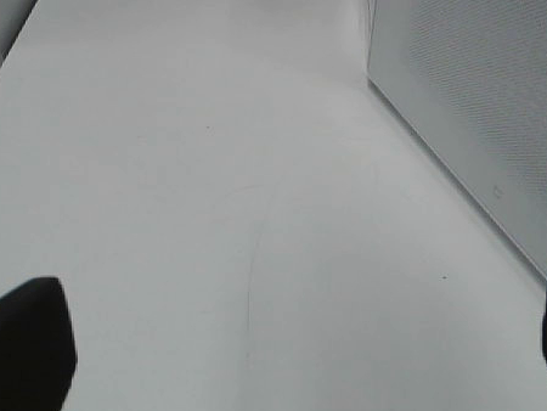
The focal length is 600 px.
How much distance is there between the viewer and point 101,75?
21.66 inches

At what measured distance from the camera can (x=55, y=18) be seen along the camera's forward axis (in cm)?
60.4

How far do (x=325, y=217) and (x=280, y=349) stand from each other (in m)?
0.110

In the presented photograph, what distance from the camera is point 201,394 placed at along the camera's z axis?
1.208ft

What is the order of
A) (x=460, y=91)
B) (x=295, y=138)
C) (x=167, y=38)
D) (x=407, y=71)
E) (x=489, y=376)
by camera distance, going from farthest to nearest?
(x=167, y=38) > (x=295, y=138) > (x=407, y=71) > (x=460, y=91) > (x=489, y=376)

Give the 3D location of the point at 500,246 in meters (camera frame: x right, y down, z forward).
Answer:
(0.165, 0.030, 0.430)

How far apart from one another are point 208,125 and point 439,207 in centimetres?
20.2

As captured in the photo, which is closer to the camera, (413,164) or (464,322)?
(464,322)

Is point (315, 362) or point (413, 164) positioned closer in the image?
point (315, 362)

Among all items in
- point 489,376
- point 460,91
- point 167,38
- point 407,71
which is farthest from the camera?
point 167,38

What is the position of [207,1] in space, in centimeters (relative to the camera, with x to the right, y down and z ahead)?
(-6.8, -21.0, 62.0)

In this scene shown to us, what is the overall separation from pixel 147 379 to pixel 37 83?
30.3cm

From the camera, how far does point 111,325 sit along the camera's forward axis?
0.398 m

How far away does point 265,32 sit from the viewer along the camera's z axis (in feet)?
1.933

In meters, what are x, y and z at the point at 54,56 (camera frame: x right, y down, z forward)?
(-0.202, -0.138, 0.568)

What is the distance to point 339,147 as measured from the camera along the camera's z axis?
1.613 feet

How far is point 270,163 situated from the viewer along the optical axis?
18.98 inches

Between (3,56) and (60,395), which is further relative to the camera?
(3,56)

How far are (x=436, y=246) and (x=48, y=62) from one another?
38.4 centimetres

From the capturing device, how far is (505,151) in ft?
1.276

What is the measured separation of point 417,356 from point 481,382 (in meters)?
0.041

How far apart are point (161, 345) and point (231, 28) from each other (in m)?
0.334

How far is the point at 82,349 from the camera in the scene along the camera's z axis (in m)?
0.388
